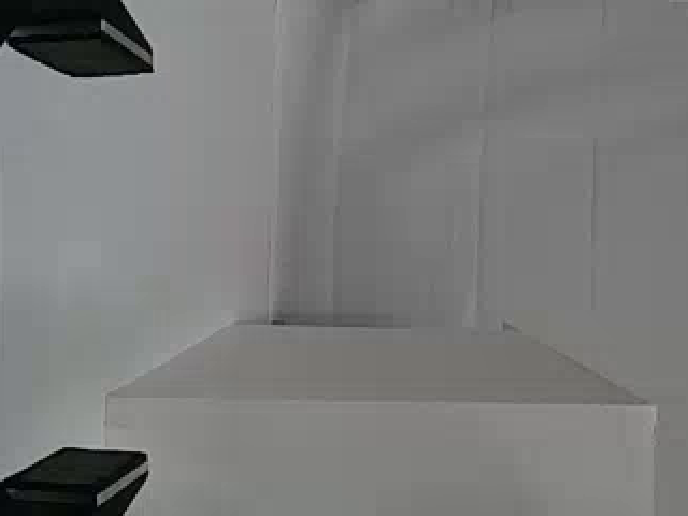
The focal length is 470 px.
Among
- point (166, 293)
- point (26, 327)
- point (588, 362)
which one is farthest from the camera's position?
point (588, 362)

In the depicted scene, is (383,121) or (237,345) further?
(383,121)

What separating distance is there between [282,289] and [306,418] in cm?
60.3

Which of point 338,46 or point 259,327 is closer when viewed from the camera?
point 259,327

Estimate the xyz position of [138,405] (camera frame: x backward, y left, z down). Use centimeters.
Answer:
(-34.5, 14.7, 10.6)

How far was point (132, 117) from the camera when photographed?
1.282ft

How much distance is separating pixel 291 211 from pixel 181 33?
1.521 ft

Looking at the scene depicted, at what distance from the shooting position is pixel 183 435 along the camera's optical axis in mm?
343

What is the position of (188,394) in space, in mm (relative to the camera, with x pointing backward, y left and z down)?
(-354, 115, 101)

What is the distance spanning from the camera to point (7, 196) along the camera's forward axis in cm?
26.3

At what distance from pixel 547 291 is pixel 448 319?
0.207 meters

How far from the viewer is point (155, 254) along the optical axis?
1.412 ft

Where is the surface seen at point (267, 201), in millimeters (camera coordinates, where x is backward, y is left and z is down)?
(-852, 135, -103)

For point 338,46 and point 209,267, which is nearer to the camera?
point 209,267

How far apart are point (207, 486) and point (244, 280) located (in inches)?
15.38

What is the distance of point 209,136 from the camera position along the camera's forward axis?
22.19 inches

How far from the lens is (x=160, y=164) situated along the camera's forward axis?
44.1 cm

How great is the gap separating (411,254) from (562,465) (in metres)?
0.610

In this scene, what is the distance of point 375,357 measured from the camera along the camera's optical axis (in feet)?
1.532

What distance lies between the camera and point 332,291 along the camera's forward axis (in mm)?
926

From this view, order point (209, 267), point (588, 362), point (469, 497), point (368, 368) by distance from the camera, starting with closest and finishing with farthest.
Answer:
point (469, 497)
point (368, 368)
point (209, 267)
point (588, 362)

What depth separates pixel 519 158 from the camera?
2.947 ft

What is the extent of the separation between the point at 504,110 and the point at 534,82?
0.083m
